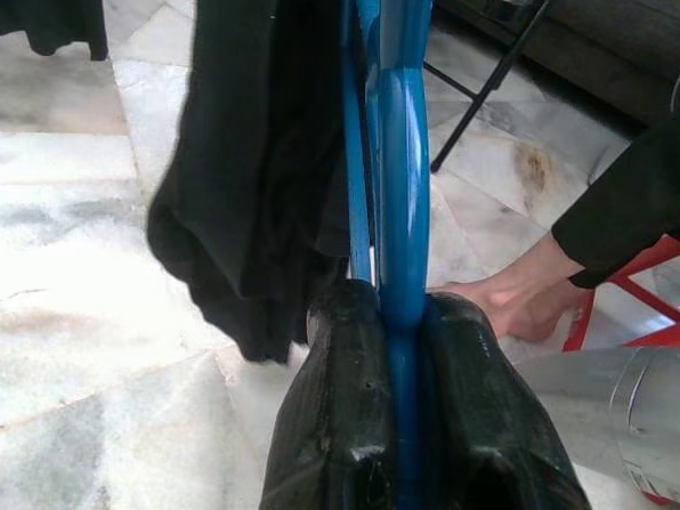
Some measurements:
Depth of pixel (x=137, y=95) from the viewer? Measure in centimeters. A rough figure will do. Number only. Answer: 97
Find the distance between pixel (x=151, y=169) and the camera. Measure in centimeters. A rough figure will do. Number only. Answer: 90
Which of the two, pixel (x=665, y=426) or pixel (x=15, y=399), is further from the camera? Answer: pixel (x=15, y=399)
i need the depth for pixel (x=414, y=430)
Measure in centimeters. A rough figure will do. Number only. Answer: 8
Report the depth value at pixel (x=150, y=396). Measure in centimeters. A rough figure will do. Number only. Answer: 72
